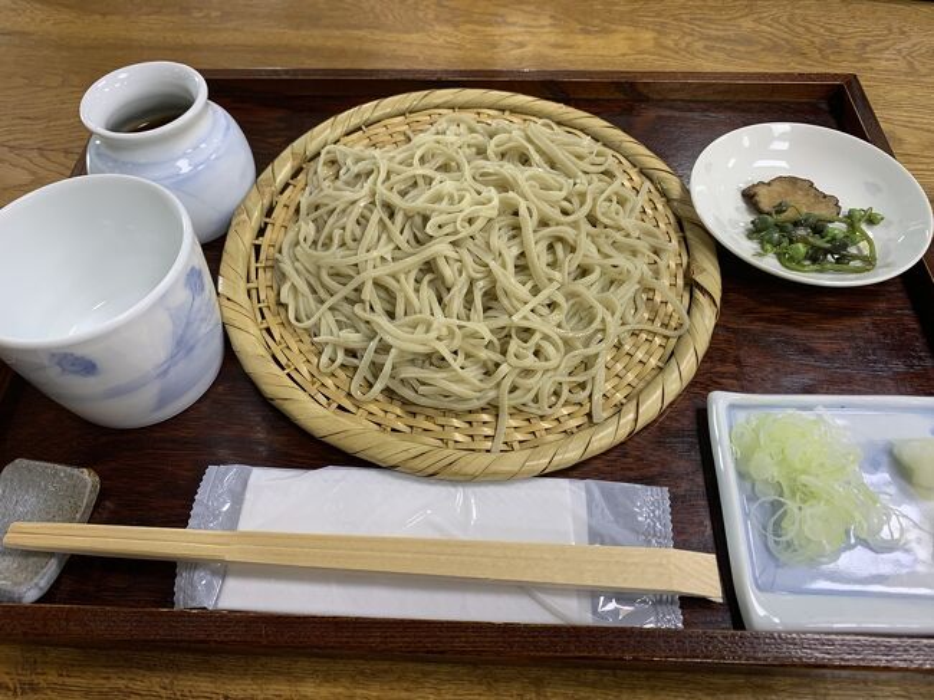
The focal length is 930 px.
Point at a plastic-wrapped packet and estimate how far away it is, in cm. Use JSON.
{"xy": [421, 518], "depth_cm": 32.2}
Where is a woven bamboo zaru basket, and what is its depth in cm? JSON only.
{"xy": [447, 430], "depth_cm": 34.2}
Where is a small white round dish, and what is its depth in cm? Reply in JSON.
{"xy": [829, 174], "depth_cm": 41.5}
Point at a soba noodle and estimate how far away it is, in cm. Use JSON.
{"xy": [476, 268], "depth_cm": 36.3}
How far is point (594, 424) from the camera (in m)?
0.340
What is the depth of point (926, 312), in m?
0.372
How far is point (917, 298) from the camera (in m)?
0.377
